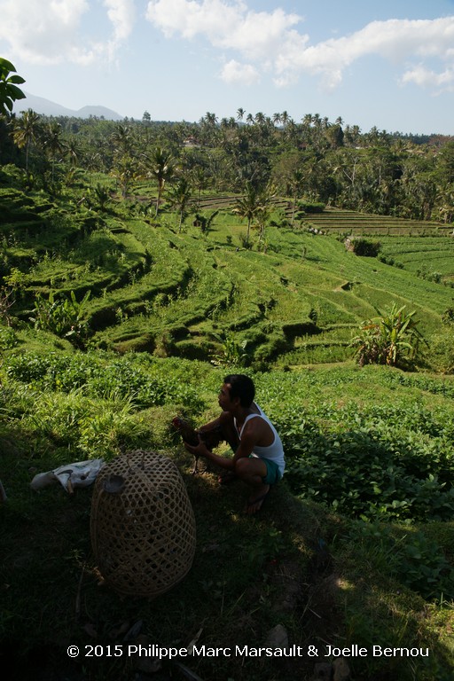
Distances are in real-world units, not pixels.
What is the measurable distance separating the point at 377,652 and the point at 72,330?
13693 mm

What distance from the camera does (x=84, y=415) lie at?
18.5 feet

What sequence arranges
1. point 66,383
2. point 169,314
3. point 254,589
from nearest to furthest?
point 254,589, point 66,383, point 169,314

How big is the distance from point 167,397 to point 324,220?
5478 cm

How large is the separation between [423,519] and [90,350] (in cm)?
951

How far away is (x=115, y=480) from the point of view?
3.08 metres

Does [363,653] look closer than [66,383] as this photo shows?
Yes

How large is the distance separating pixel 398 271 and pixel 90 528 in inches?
1668

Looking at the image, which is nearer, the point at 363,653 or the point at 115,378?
the point at 363,653

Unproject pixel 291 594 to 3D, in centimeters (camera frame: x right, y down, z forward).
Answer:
(48, 190, 324)

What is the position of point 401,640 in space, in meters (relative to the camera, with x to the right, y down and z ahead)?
(1.14, 1.96, 2.82)

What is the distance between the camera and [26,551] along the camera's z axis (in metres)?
3.39

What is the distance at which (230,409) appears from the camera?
13.2 ft

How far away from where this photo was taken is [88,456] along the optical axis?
16.0 ft

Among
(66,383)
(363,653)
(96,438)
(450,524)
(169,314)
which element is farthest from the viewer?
(169,314)

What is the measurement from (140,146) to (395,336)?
69759 mm

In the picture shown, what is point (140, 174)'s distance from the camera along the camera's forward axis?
46.8 meters

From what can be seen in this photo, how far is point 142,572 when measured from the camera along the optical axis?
299 centimetres

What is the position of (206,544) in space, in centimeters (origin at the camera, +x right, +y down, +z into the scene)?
(-18, 171, 364)

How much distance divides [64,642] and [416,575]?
260 centimetres

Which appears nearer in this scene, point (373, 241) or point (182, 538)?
point (182, 538)

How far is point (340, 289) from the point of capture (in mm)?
29828

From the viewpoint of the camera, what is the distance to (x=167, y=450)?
5164 millimetres
